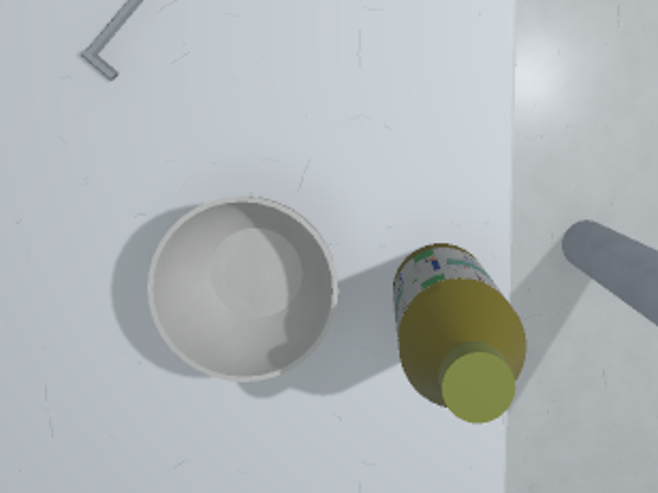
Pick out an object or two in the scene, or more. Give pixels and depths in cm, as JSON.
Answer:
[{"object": "bowl", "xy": [242, 289], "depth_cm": 42.2}, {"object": "bottle", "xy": [458, 334], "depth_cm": 28.7}, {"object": "hex key", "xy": [112, 30], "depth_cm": 39.4}]

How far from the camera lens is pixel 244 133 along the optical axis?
0.407m

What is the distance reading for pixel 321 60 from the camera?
1.295ft

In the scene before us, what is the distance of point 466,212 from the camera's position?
1.335 ft

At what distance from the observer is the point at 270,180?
0.411 metres

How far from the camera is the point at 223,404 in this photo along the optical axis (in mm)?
442

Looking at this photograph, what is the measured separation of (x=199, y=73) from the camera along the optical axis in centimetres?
40.1

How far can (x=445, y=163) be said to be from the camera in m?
0.402
